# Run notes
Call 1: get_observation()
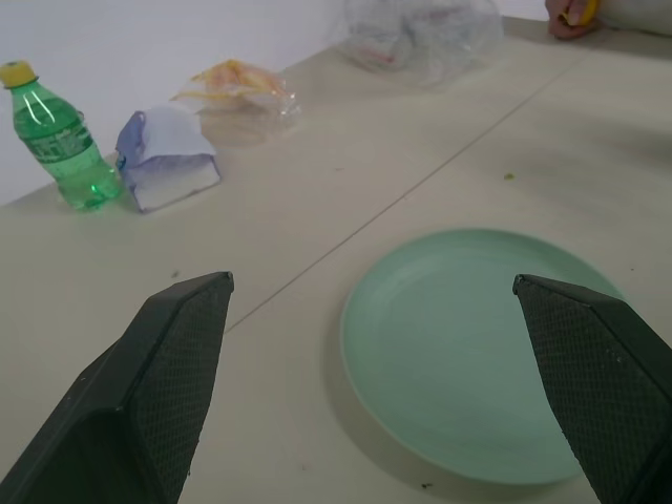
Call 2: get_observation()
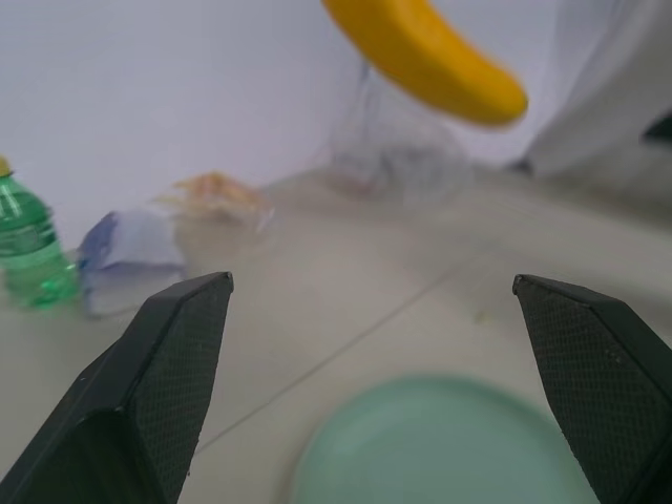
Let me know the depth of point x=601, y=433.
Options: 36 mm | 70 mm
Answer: 70 mm
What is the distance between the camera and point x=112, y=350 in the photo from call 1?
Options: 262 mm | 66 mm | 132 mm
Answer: 66 mm
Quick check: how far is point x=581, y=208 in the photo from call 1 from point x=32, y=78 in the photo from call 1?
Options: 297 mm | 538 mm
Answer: 538 mm
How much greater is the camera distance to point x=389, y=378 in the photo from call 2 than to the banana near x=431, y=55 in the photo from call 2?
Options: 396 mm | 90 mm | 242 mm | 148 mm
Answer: 148 mm
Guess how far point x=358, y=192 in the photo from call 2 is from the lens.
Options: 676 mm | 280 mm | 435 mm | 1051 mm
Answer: 676 mm
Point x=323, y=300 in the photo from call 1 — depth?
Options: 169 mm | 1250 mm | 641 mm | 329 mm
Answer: 329 mm
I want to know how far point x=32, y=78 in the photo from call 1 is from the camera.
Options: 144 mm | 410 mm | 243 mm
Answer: 410 mm
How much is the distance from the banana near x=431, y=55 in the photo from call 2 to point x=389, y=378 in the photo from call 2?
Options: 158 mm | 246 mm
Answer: 246 mm
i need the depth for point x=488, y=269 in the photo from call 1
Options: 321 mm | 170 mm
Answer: 321 mm
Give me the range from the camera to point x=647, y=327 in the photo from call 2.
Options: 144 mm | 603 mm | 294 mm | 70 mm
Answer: 70 mm
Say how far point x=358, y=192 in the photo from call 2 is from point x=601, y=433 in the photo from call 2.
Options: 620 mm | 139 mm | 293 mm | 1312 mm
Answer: 620 mm
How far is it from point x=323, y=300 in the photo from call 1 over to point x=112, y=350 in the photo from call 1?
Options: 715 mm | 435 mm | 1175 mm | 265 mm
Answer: 265 mm
